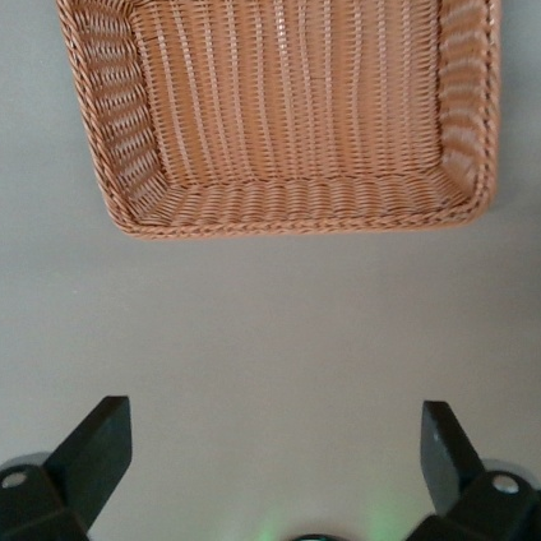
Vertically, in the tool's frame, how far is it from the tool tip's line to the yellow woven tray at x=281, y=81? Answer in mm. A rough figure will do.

Roughly 183 mm up.

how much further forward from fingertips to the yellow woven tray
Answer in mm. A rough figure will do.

Approximately 308 mm.

